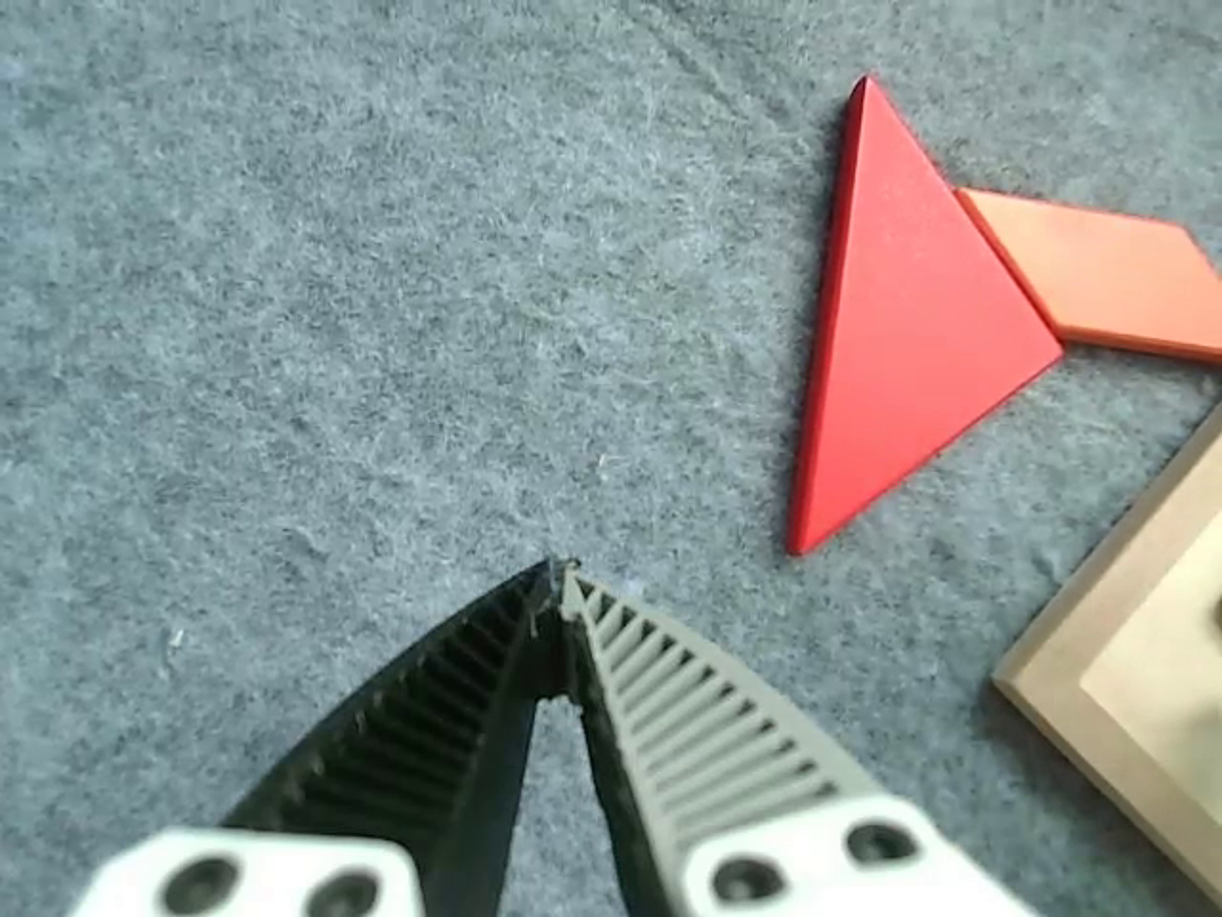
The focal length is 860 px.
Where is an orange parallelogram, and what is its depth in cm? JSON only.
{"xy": [1108, 277], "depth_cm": 17.2}
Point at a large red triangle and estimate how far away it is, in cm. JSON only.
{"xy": [909, 323], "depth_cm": 16.6}
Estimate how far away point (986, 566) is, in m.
0.17
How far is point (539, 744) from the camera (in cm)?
16.1
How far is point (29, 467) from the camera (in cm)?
15.7
